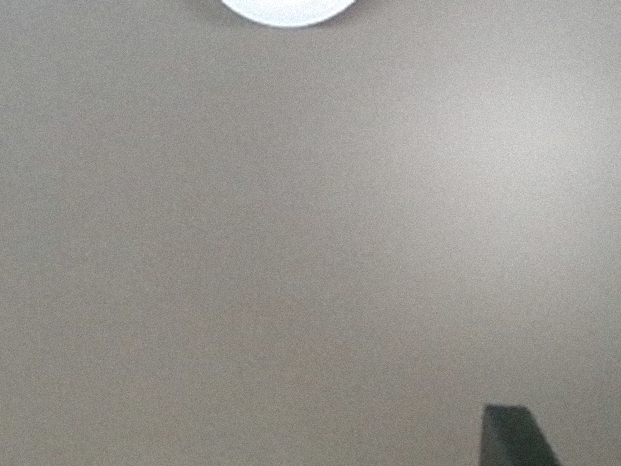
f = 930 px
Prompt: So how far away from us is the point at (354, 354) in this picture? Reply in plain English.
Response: The camera's distance to the point at (354, 354) comes out to 673 mm.

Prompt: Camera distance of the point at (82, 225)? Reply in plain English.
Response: The point at (82, 225) sits 644 mm from the camera.

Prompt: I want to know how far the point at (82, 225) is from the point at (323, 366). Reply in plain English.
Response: The real-world distance between the point at (82, 225) and the point at (323, 366) is approximately 197 mm.

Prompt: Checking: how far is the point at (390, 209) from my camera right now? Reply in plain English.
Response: In this image, the depth of the point at (390, 209) is roughly 643 mm.

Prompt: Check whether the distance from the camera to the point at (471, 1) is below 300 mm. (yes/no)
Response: no

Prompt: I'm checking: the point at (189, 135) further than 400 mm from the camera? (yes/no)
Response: yes

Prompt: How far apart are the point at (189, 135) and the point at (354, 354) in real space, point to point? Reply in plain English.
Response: The 3D distance between the point at (189, 135) and the point at (354, 354) comes to 194 mm.

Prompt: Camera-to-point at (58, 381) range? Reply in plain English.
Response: From the viewpoint of this photo, the point at (58, 381) is 678 mm away.

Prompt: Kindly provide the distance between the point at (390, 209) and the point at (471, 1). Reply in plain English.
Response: A straight line from the point at (390, 209) to the point at (471, 1) would be 151 mm long.

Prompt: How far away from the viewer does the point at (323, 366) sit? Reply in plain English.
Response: In this image, the depth of the point at (323, 366) is roughly 675 mm.

